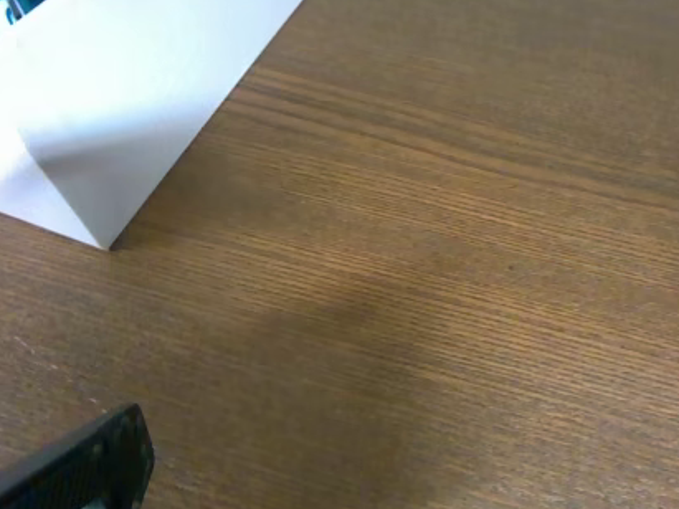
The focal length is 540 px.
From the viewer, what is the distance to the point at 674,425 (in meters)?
0.18

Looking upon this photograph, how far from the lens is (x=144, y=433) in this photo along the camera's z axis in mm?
101

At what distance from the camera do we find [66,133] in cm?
18.7

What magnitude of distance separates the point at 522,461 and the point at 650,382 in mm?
60

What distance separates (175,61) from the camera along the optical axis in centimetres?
22.4

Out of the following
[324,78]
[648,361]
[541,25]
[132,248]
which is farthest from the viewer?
[541,25]

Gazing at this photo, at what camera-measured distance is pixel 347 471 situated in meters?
0.18

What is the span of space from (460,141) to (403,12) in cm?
10.4

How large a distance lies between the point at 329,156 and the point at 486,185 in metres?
0.07

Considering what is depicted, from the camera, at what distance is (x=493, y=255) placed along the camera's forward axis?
0.22 meters

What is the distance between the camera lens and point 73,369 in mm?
205

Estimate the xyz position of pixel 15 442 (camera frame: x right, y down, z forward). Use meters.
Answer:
(-0.106, 0.062, 0.193)

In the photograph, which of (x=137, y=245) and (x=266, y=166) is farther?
(x=266, y=166)

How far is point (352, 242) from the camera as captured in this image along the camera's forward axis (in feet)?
0.75

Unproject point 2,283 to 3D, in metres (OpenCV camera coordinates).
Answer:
(-0.129, 0.011, 0.224)

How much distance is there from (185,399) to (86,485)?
11.6 cm

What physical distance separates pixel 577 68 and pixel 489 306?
0.16 m

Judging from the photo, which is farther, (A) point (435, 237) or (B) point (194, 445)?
(A) point (435, 237)

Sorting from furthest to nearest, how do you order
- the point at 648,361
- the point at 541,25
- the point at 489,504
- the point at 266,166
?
the point at 541,25, the point at 266,166, the point at 648,361, the point at 489,504

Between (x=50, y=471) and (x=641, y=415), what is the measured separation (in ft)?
0.61

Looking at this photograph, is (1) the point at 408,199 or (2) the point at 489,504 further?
(1) the point at 408,199

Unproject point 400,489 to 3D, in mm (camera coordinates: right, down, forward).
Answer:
(21, 78, 178)

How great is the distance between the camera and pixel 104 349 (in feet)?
0.68
